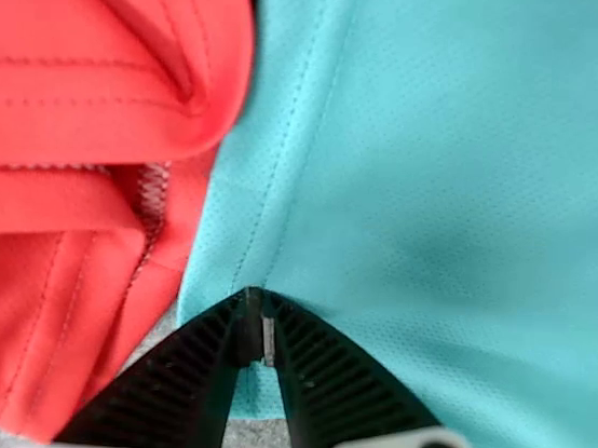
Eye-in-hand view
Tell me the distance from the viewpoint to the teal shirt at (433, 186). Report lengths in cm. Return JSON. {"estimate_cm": 11.3}
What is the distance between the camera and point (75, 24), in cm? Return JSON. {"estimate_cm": 8.1}
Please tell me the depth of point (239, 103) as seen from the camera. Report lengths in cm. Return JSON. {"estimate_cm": 9.0}
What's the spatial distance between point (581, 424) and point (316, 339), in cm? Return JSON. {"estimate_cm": 8.7}
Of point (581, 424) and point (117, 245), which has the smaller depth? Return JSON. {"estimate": "point (117, 245)"}
